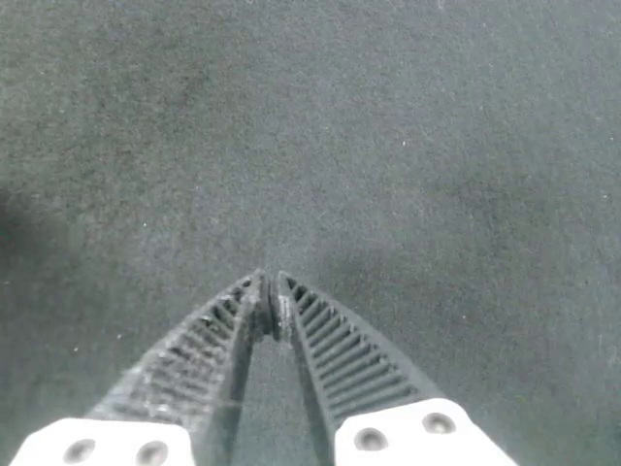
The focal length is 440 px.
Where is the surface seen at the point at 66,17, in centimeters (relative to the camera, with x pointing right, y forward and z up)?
(-10.8, 20.0, 9.4)

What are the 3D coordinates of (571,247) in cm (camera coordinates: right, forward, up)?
(11.7, 19.5, -0.9)

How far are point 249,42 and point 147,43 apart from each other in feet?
0.152

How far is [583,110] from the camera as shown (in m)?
0.219

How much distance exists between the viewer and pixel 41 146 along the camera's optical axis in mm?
180

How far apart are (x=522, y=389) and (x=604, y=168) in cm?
11.4

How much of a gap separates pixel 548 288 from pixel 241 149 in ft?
0.471

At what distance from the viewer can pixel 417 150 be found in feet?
0.658

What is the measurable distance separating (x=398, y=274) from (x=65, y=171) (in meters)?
0.141

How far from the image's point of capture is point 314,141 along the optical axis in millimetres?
196

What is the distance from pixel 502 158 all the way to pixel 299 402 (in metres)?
0.140

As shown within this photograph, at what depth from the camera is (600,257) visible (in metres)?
0.195

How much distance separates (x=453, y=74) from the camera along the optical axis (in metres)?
0.216

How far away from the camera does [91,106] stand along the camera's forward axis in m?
0.188

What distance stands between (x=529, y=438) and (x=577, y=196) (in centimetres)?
10.8

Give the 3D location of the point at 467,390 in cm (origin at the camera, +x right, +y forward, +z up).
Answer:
(6.3, 17.1, -6.3)

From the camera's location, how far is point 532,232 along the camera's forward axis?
195mm

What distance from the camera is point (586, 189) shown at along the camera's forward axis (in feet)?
0.673
